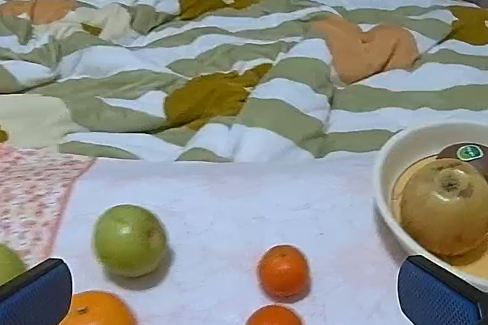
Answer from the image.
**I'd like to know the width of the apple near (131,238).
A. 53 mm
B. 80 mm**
A

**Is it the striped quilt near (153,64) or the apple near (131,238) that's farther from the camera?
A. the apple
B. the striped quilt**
B

